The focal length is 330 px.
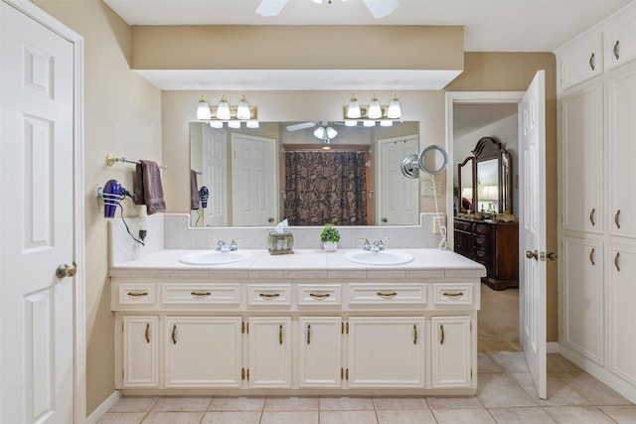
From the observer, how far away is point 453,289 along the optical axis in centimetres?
201

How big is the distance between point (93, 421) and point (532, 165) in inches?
124

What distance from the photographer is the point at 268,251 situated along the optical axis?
8.25 feet

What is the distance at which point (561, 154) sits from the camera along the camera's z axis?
2.56 m

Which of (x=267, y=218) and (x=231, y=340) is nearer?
(x=231, y=340)

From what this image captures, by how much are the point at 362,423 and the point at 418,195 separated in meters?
1.65

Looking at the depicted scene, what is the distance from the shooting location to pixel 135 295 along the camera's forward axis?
203 centimetres

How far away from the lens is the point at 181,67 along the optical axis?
2.24 m

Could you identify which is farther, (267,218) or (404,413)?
(267,218)

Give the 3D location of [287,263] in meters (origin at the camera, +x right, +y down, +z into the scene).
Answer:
(-0.19, 0.33, 2.11)

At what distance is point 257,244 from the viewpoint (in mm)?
2656

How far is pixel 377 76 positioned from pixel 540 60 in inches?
56.4

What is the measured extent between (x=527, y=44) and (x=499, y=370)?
97.8 inches

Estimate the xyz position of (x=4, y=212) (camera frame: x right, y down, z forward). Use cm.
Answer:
(-130, 0, 136)

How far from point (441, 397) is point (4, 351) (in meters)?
2.27

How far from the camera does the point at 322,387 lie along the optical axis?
2.05 m

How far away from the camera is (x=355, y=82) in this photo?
97.8 inches

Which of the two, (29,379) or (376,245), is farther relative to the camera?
(376,245)

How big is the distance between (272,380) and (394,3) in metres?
2.20

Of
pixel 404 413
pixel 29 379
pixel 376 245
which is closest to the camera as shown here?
pixel 29 379

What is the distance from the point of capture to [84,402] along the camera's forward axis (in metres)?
1.79

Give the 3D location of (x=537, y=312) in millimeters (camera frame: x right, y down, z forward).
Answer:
(1389, 636, 2086)

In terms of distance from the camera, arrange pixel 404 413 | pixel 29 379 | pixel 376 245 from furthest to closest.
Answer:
pixel 376 245
pixel 404 413
pixel 29 379
